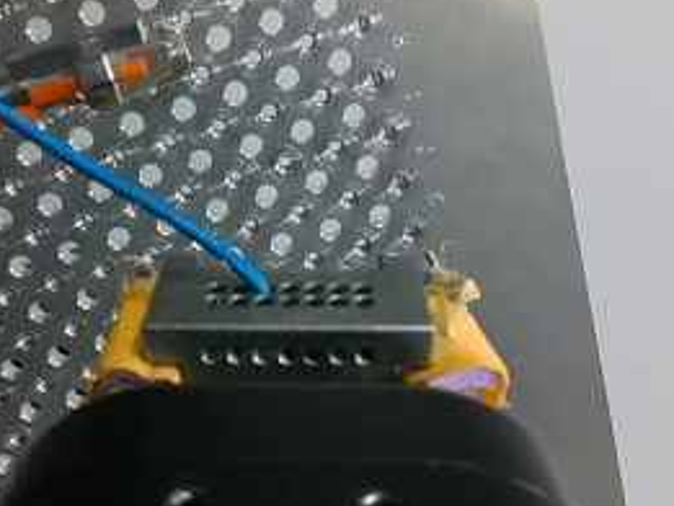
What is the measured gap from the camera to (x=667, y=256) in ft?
1.197

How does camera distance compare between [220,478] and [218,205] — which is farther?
[218,205]

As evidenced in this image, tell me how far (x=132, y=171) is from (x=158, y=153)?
0.013 meters

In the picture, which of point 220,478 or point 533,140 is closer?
point 220,478

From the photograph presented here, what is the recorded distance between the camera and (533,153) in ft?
1.078

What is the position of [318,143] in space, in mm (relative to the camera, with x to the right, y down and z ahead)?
(-7, -45, 320)

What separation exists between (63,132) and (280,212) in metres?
0.092

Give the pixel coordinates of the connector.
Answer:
[285, 342]

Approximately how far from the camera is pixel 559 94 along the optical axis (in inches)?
13.14

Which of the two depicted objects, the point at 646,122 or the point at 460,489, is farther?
the point at 646,122

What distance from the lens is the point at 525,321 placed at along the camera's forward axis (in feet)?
1.157

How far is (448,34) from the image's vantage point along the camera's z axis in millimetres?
311

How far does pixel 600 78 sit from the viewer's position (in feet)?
1.100

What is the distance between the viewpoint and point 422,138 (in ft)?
1.059

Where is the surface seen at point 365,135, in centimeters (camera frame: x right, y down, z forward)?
(1.2, -4.8, 32.1)

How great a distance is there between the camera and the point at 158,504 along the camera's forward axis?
0.073 metres

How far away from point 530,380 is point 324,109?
157 mm

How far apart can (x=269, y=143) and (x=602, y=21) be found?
145 millimetres
